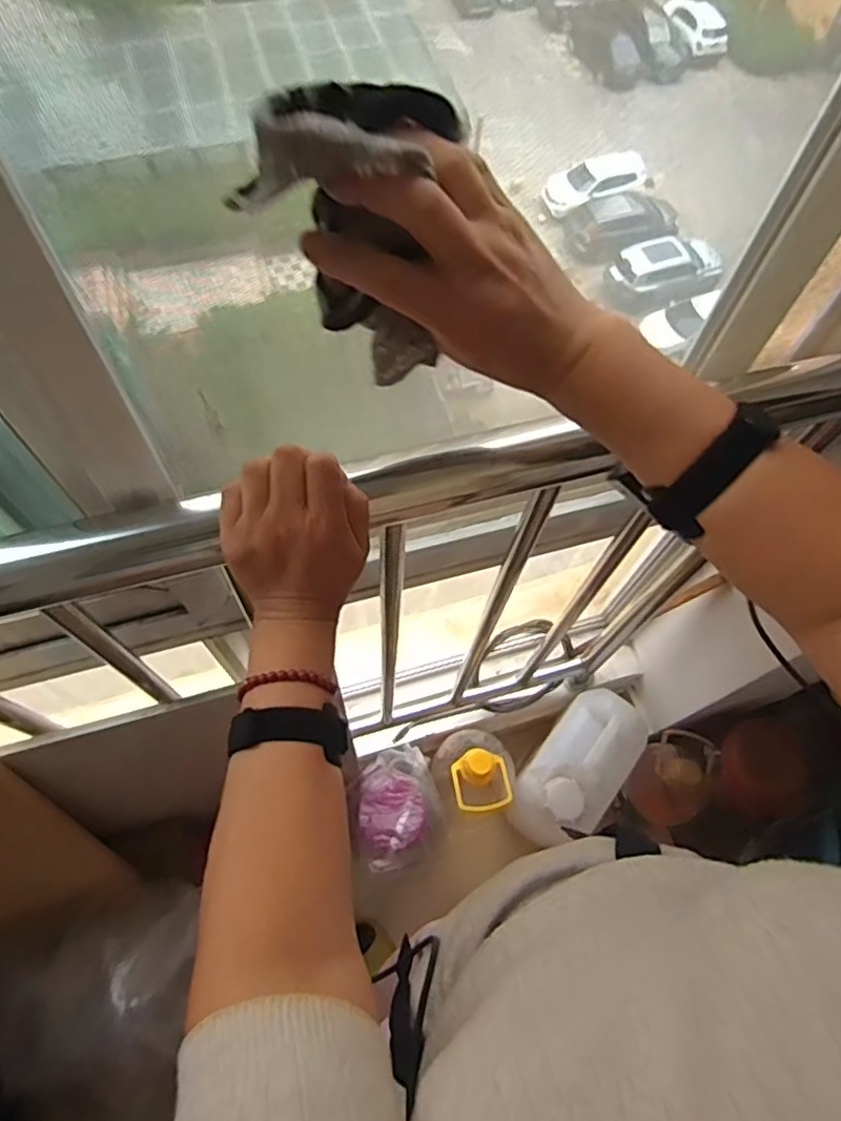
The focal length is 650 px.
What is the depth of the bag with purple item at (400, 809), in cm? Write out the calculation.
Opposite edges: (393, 746), (393, 871)
True size ≈ 21.5 cm
Apparent size = 871 - 746 = 125 px
Distance from the camera = focal length * true size / apparent size = 650 * 21.5 / 125 = 111.8 cm
